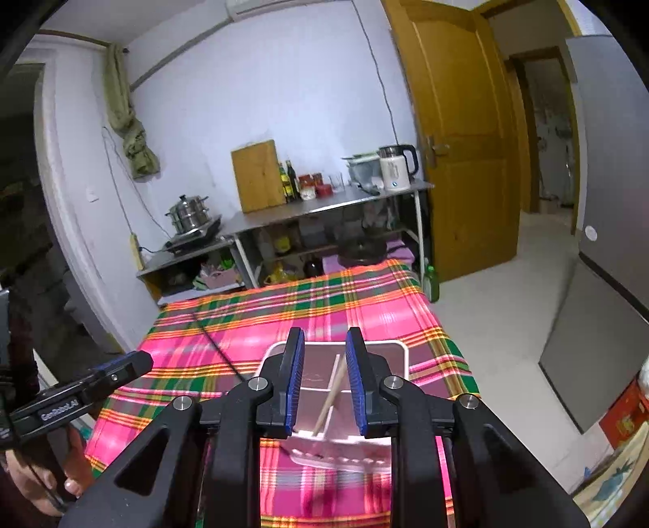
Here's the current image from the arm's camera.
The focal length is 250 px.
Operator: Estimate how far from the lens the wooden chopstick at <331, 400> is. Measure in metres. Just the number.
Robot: 0.218
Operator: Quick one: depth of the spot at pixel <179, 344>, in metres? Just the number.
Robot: 0.533
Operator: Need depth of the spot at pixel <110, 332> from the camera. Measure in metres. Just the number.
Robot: 1.096
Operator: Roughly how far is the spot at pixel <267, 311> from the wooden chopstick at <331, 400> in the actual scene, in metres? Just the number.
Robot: 0.380
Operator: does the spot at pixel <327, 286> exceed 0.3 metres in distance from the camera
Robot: yes
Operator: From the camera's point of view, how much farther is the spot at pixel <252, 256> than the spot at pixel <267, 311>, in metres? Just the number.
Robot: 0.885
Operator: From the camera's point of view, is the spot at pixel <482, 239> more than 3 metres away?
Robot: no
